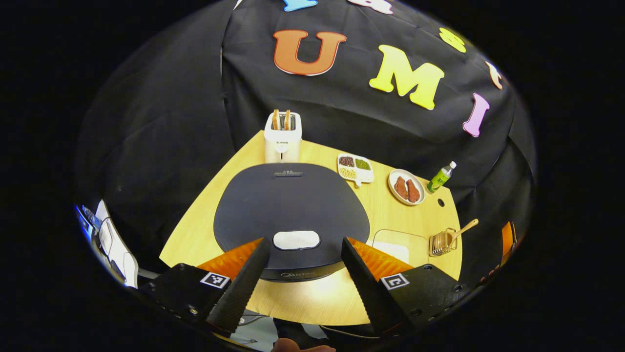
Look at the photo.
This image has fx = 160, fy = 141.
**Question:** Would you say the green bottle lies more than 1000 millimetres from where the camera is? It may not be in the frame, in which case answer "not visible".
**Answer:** No.

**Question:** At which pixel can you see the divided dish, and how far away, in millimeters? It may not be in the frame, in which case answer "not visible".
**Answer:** (355, 168), 605 millimetres

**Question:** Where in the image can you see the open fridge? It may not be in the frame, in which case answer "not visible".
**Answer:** not visible

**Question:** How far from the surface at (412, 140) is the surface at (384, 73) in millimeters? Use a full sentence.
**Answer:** The straight-line distance between the surface at (384, 73) and the surface at (412, 140) is 391 millimetres.

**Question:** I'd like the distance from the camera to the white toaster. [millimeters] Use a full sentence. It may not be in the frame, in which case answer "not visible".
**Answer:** Relative to the camera, the white toaster sits at a depth of 446 millimetres.

